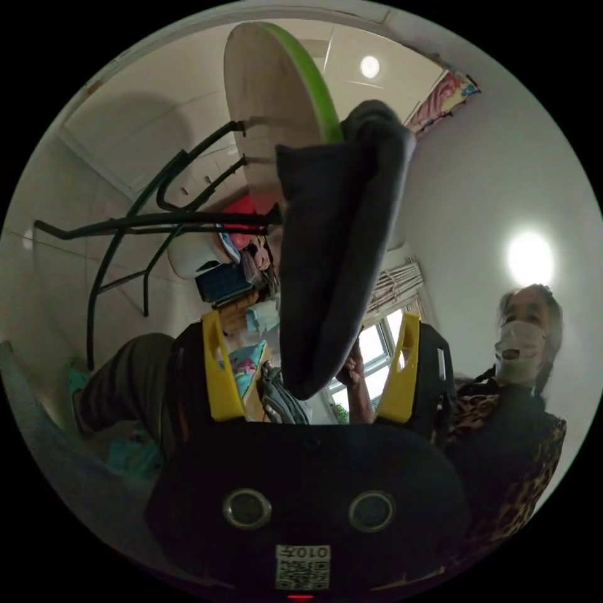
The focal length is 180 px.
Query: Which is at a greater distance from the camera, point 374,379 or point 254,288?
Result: That would be point 374,379.
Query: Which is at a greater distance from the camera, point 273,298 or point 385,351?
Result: That would be point 385,351.
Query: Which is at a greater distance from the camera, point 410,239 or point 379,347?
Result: That would be point 379,347.
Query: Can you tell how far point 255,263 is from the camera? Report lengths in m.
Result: About 2.06 m.
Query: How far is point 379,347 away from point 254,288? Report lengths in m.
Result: Roughly 2.66 m.
